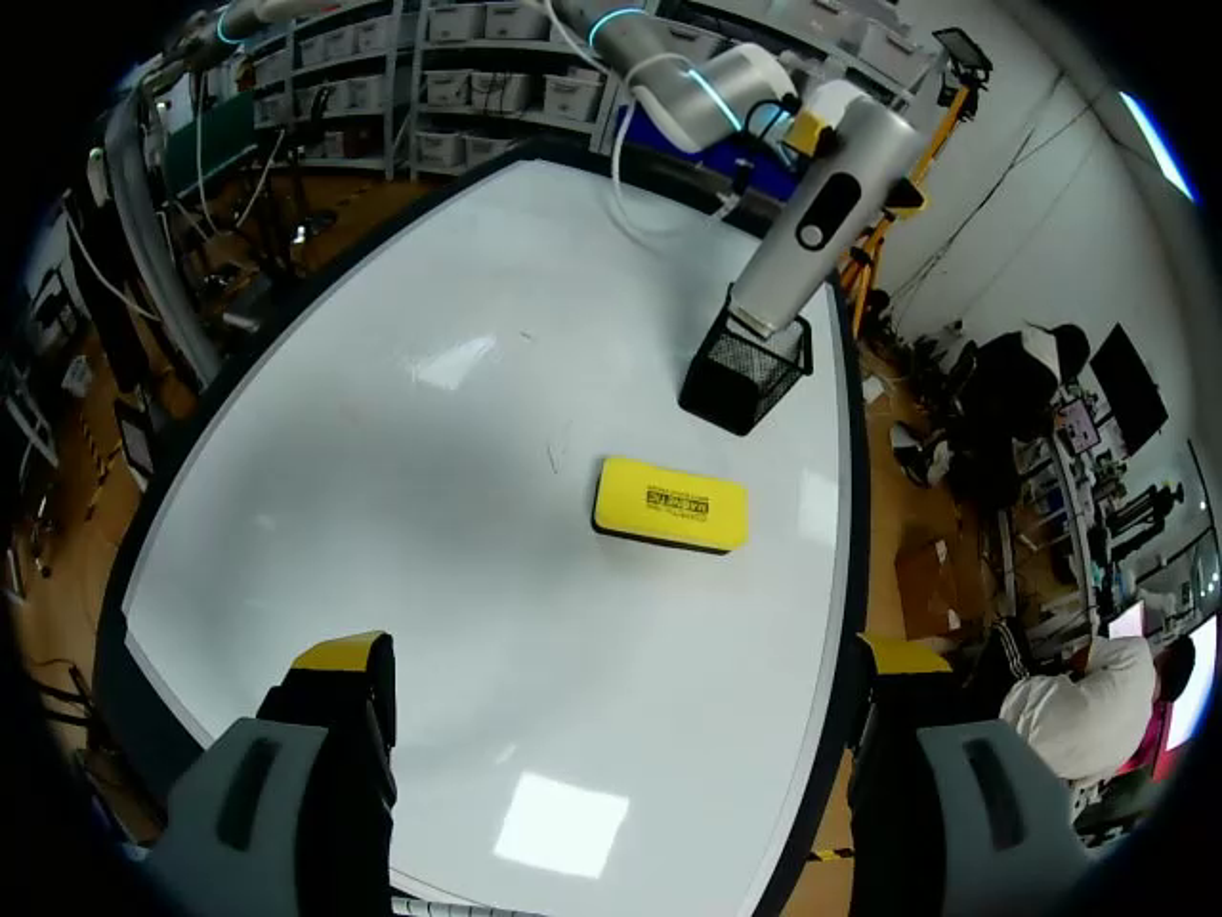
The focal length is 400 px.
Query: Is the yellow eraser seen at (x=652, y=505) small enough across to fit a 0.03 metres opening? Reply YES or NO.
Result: NO
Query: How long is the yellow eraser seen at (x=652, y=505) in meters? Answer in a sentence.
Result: The physical length of the yellow eraser seen at (x=652, y=505) comes to roughly 0.108 metres.
